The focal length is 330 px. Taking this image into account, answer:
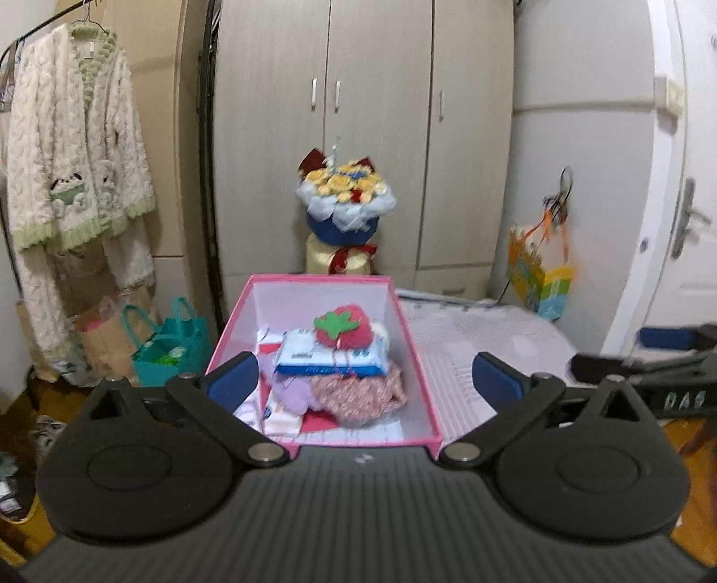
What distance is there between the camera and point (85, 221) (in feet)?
2.232

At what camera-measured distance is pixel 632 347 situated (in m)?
0.725

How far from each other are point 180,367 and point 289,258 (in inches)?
20.43

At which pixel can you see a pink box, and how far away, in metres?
[413, 360], 0.338 metres

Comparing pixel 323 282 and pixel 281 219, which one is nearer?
pixel 323 282

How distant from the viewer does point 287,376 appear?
357 millimetres

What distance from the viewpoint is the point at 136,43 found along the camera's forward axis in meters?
0.781

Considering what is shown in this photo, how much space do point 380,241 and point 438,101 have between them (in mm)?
544

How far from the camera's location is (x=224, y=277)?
3.673 feet

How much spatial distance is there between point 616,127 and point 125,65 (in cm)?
148.4

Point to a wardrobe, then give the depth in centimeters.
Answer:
[359,112], 99.4 centimeters

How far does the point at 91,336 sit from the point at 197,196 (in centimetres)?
68.7

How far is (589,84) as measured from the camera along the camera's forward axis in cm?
69.6

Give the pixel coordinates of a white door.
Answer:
(686, 224)

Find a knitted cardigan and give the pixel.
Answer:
(76,166)

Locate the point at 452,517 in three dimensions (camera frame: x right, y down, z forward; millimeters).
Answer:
(15, 39, 43)

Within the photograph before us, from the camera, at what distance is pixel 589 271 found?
0.789 m

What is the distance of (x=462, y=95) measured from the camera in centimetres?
102.7

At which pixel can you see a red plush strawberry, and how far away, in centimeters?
(343, 325), 35.3 centimeters

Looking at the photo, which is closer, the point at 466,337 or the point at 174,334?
the point at 466,337

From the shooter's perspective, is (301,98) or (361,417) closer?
(361,417)

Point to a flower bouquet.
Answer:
(345,211)

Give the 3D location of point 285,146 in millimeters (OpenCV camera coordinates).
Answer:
(-241, -413, 991)
